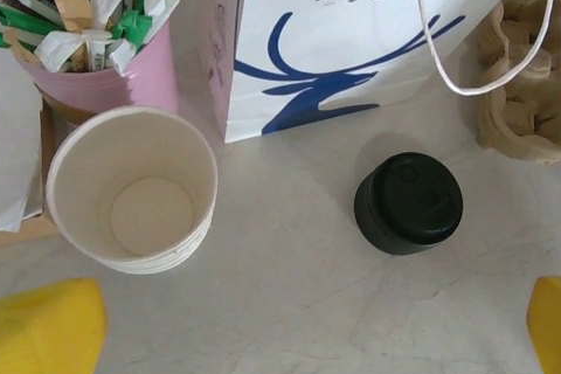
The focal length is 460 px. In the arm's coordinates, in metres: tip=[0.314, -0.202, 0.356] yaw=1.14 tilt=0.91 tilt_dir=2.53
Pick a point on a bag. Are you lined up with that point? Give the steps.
Bag: pixel (389, 0)
Spot straight below the gripper: (222, 334)
Gap right in the picture ≈ 0.082 m
Gap up in the picture ≈ 0.198 m
Picture right, in the arm's axes = (cos(yaw), sin(yaw)) = (cos(1.14), sin(1.14)) = (0.418, 0.909)
Picture up, in the arm's axes = (-sin(yaw), cos(yaw)) = (-0.909, 0.418)
Move = gap right × picture right + gap up × picture up = 0.082 × (0.418, 0.909) + 0.198 × (-0.909, 0.418) = (-0.146, 0.157) m
Goal = tip + move = (0.314, -0.202) + (-0.146, 0.157) = (0.168, -0.045) m
Distance to move = √((-0.146)² + 0.157²) = 0.214 m
Lined up (within 0.02 m)? 0.214 ≥ 0.02, so no
